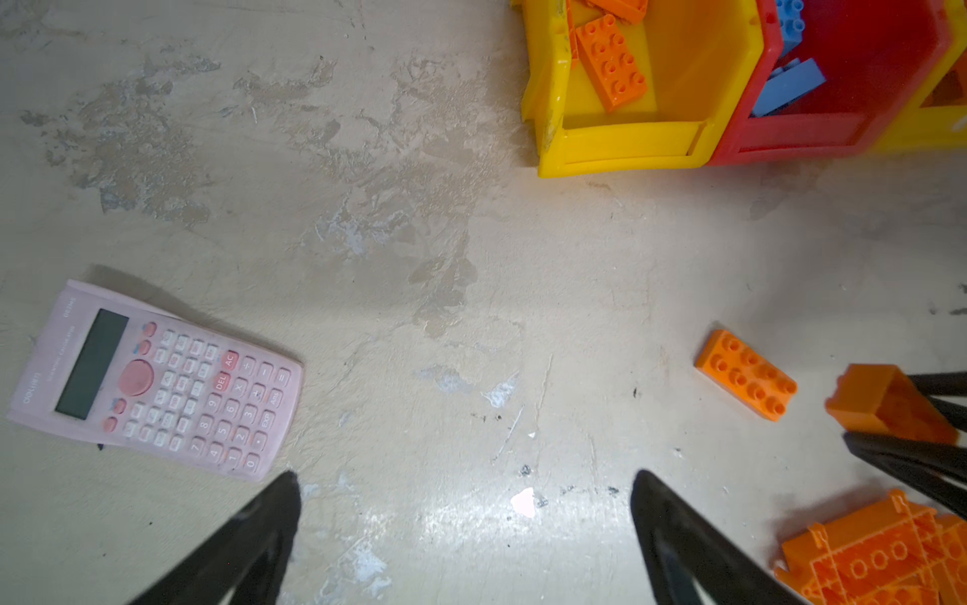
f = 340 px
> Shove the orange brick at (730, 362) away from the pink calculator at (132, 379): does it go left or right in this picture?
right
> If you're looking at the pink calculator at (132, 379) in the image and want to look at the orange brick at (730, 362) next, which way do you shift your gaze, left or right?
right
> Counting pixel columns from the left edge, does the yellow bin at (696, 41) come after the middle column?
yes
